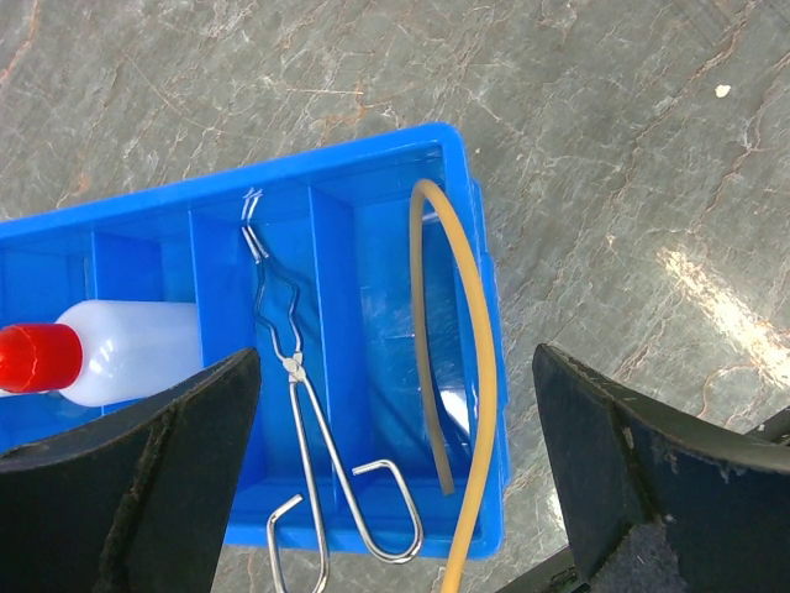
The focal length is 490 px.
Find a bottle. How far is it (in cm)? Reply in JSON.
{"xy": [111, 351], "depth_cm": 25.4}
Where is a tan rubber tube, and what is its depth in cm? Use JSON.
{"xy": [426, 190], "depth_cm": 22.9}
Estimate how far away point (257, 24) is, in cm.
35.9
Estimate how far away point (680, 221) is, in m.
0.267
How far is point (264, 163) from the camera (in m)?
0.251
